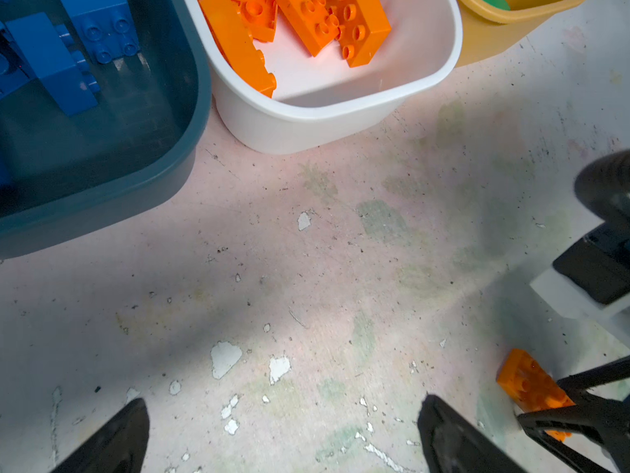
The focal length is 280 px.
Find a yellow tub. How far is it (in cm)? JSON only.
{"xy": [495, 28], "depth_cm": 20.1}
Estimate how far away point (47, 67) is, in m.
0.142
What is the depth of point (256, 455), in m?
0.170
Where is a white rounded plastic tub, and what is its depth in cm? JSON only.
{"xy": [324, 113], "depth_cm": 13.8}
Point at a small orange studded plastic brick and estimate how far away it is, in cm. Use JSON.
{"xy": [528, 384], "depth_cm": 21.0}
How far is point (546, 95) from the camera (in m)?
0.286
